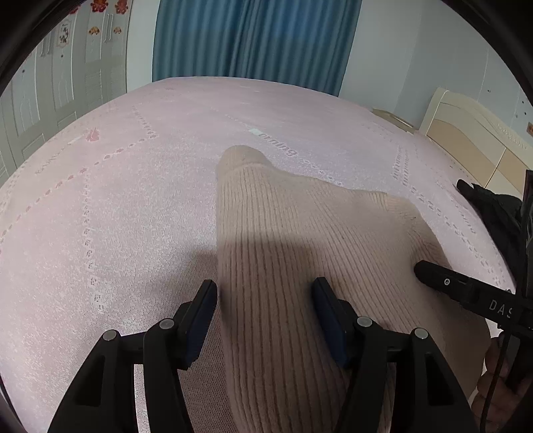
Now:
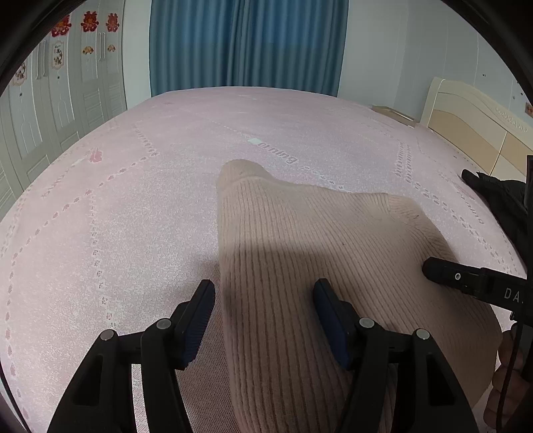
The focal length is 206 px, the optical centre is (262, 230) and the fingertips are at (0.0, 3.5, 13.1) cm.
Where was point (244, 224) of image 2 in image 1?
[246, 210]
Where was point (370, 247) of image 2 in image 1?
[370, 243]
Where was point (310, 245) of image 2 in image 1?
[311, 238]
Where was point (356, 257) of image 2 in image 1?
[356, 252]
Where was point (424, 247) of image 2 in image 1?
[419, 249]
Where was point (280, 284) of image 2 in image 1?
[283, 275]
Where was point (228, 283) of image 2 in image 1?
[228, 269]
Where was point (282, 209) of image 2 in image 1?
[285, 198]
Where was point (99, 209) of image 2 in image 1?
[93, 187]
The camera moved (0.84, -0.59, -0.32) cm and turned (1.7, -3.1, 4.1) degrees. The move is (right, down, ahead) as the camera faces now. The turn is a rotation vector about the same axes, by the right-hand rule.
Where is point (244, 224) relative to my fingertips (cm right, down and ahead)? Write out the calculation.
Same point in image 1: (246, 210)
Lens distortion: small
With the camera's turn undone = (246, 210) rotated by (-1.7, 3.1, -4.1) degrees = (256, 217)
Parallax in x = 256 - 244 = 12 px
Pixels from centre = 256 - 262 = -6 px
Depth = (focal length × move right - pixels from centre × move ahead) / parallax = (206 × 0.84 - (-6) × (-0.32)) / 12 = (173.04 - 1.92) / 12 = 171.12 / 12 = 14.3 cm
Right of the camera = (x - centre x) × depth / focal length = (244 - 262) × 14.3 / 206 = -1.2 cm
Down from the camera = (y - centre y) × depth / focal length = (224 - 230) × 14.3 / 206 = -0.4 cm
From the fingertips = (right, down, depth) - fingertips = (-1.2, -0.4, 14.3) - (0.0, 3.5, 13.1) = (-1.2, -3.9, 1.2) cm
Is that point where the fingertips would close? no
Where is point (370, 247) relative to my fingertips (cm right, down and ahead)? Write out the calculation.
Same point in image 1: (370, 243)
Lens distortion: significant, but it mostly cancels in the depth
With the camera's turn undone = (370, 243) rotated by (-1.7, 3.1, -4.1) degrees = (386, 241)
Parallax in x = 386 - 370 = 16 px
Pixels from centre = 386 - 262 = 124 px
Depth = (focal length × move right - pixels from centre × move ahead) / parallax = (206 × 0.84 - 124 × (-0.32)) / 16 = (173.04 - (-39.68)) / 16 = 212.72 / 16 = 13.3 cm
Right of the camera ≈ 7.8 cm
Down from the camera ≈ 1.2 cm
From the fingertips = (right, down, depth) - fingertips = (7.8, 1.2, 13.3) - (0.0, 3.5, 13.1) = (7.8, -2.3, 0.2) cm
Is that point where the fingertips would close? no
